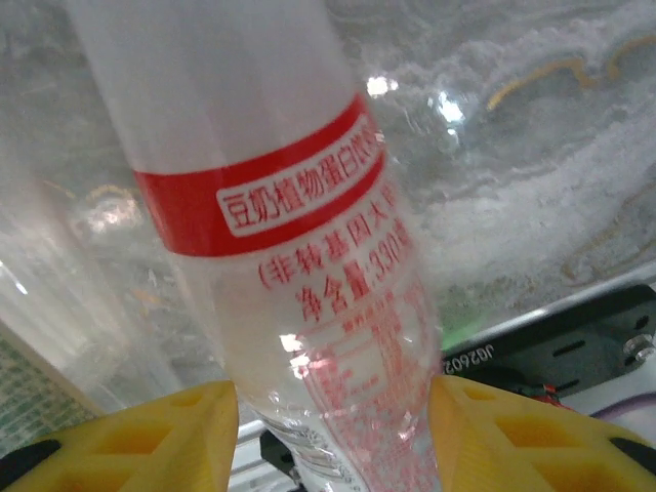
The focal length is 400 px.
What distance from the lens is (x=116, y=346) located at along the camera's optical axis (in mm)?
135

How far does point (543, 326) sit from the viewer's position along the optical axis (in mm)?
184

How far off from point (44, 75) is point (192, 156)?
0.150 ft

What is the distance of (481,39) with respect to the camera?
0.095 meters

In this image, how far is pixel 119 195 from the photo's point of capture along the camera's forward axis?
0.101 m

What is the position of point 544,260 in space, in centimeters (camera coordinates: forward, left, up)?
(15.3, -8.3, -0.6)

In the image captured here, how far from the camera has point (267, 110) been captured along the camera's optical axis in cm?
6.1

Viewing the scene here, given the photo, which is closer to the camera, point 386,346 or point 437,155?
point 386,346

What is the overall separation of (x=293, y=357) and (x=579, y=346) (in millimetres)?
172

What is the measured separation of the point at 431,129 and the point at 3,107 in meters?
0.099

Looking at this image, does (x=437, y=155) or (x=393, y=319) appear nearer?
(x=393, y=319)

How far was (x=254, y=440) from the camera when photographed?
0.666 feet

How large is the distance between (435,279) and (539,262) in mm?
43

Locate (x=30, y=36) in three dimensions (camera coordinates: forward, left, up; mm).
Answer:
(77, 58, 41)

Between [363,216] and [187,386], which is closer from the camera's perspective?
[363,216]

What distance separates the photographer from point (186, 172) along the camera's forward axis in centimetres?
6.5

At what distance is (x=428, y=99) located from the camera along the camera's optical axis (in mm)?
102

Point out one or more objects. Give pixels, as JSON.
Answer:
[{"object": "clear red-labelled bottle", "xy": [298, 257]}]
